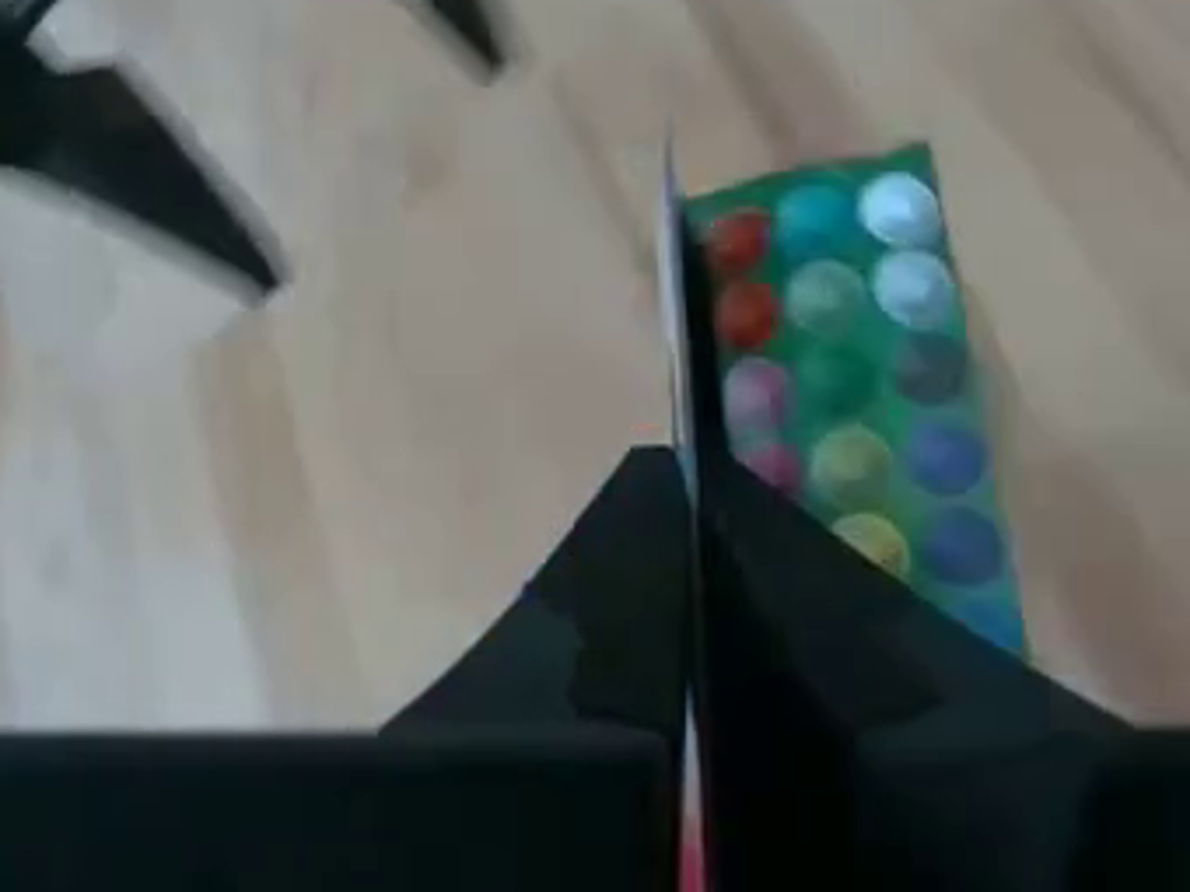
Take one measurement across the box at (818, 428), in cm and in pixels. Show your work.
Real span ~ 2.4 cm
Edges: (730, 445), (981, 397)
Span in pixels = sqrt((981 - 730)**2 + (445 - 397)**2) = 256 px
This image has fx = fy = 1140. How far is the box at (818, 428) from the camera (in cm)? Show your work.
Depth = focal length * real span / span in pixels = 1140 * 2.4 / 256 = 10.7 cm
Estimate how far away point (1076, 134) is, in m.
0.237
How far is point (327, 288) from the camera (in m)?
0.380
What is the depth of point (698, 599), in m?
0.086
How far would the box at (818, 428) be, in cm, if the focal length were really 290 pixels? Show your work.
Depth = focal length * real span / span in pixels = 290 * 2.4 / 256 = 2.7 cm
